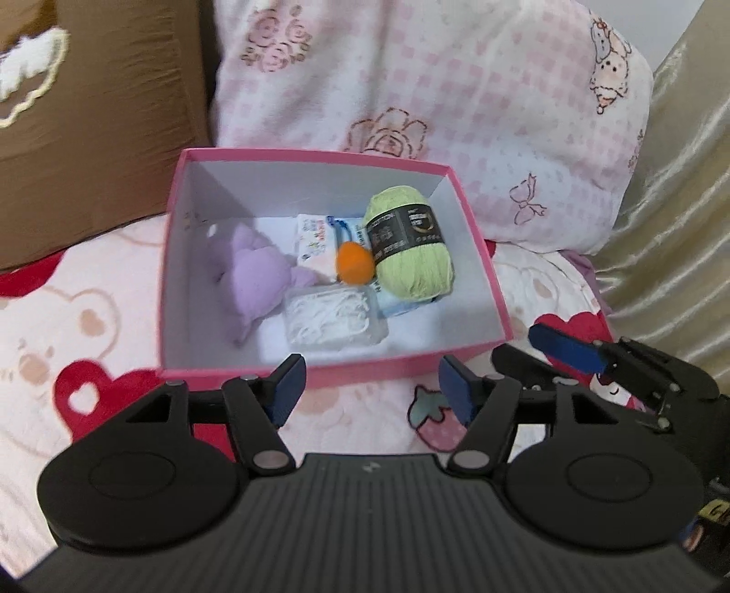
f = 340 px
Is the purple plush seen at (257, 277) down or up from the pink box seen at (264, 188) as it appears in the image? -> down
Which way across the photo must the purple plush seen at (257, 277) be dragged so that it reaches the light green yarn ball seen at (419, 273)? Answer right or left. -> right
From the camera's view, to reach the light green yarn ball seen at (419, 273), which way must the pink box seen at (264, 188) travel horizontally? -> right
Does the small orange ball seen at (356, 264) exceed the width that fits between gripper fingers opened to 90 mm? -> nope
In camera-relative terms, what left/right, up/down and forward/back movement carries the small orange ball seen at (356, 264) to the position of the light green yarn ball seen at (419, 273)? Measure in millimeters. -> 59 mm right, 9 mm down and 24 mm back
